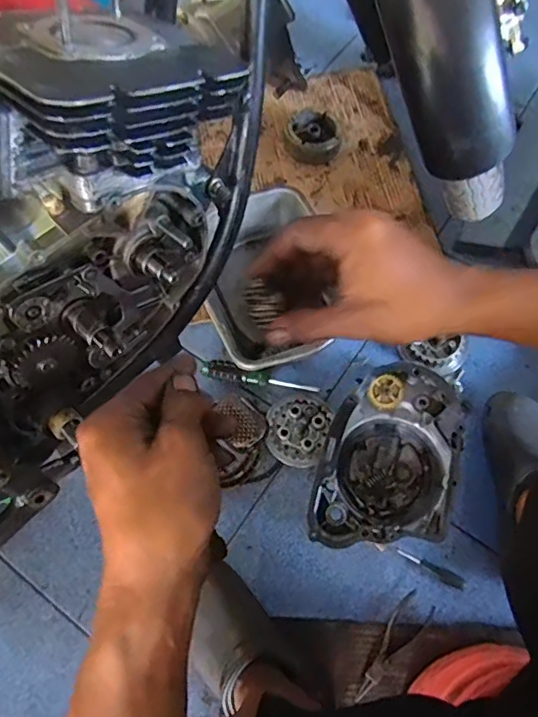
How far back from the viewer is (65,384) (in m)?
0.468

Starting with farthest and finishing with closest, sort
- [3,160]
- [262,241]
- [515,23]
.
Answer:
[262,241] → [515,23] → [3,160]

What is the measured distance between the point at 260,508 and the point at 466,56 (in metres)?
0.598

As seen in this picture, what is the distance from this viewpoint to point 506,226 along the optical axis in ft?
2.877

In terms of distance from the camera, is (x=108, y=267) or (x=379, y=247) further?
(x=108, y=267)

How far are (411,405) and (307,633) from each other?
328mm

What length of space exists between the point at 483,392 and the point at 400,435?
0.155 metres

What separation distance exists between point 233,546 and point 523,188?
791 millimetres

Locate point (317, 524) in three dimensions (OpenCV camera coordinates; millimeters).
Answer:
(65, 221, 672)

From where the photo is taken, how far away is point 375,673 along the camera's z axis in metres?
0.628

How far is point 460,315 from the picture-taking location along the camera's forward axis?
29.8cm

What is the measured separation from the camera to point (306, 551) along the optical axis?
70.0cm

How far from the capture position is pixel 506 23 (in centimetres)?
59.5

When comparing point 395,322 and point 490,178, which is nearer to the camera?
point 395,322

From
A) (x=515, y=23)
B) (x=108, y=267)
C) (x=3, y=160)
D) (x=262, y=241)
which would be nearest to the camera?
(x=3, y=160)

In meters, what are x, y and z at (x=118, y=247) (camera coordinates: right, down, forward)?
(-0.128, -0.094, 0.429)

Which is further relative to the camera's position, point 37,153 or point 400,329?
point 37,153

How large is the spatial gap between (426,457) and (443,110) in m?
0.444

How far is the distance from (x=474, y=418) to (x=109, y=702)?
0.663 meters

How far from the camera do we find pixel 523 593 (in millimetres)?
498

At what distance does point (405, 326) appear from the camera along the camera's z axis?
30.1 centimetres

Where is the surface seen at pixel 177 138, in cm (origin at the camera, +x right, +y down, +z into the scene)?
(-6.6, -16.0, 36.8)

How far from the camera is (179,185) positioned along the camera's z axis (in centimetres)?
43.4
